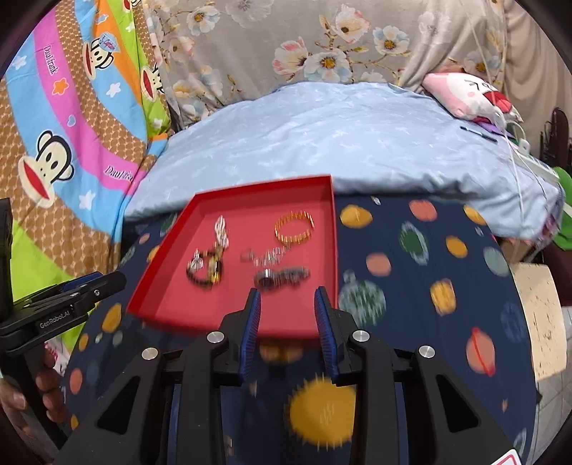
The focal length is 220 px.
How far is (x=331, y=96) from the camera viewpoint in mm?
768

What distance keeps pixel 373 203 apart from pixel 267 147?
288 mm

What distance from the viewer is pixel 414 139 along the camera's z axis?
1.364 ft

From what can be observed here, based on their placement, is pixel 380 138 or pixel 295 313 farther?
pixel 380 138

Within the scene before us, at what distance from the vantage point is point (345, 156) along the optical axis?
390 millimetres

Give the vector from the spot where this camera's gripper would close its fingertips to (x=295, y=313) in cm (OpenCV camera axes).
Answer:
(0.8, 4.1, 9.8)

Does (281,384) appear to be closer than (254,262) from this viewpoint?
Yes

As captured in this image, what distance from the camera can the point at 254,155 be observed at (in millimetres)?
465

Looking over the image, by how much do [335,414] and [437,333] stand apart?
0.126m

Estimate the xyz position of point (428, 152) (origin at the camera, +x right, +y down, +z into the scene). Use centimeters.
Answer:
(29.2, -18.3, 36.3)

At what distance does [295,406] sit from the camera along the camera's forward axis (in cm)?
15.7

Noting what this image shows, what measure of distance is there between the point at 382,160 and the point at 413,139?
15.4 cm

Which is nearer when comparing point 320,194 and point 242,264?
point 242,264

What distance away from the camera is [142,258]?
0.358 metres

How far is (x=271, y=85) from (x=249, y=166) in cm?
76.2

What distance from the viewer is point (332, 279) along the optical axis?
0.247 m

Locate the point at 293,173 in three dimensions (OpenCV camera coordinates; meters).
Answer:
(0.011, -0.118, 0.374)

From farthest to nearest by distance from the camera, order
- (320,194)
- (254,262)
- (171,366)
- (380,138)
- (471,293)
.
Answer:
(380,138)
(320,194)
(254,262)
(471,293)
(171,366)

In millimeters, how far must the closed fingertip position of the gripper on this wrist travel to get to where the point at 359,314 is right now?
115

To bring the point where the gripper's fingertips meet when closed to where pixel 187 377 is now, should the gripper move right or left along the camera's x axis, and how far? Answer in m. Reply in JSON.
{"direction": "left", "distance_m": 0.033}

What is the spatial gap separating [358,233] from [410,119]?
1.731ft

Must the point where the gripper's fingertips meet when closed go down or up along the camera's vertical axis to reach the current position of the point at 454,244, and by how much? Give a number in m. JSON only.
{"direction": "up", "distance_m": 0.031}

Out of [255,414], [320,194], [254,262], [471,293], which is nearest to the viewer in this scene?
[255,414]

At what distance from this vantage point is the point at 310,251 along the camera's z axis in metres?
0.285

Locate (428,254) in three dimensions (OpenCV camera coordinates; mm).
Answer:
(179, 18, 240)

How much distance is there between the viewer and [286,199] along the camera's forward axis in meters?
0.357

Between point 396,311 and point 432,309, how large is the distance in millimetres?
42
